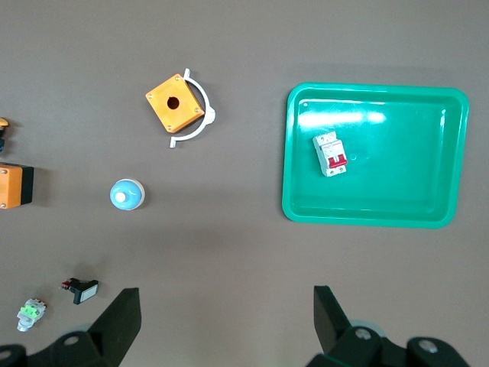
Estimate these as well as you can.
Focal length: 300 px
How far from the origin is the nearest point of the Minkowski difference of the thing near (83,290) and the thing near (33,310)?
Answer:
Around 7.4 cm.
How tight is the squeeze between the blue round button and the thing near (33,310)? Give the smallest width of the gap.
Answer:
Around 28.8 cm.
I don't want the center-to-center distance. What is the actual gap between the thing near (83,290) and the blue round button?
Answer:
Around 17.9 cm.
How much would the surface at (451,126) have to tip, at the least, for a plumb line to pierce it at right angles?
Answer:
Around 65 deg.
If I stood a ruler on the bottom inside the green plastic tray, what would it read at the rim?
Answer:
Around 2.7 cm.
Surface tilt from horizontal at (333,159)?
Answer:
Around 9 deg.
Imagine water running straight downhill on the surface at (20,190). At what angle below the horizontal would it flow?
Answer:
Around 88 deg.
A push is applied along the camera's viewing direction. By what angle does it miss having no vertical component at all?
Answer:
Around 82 deg.
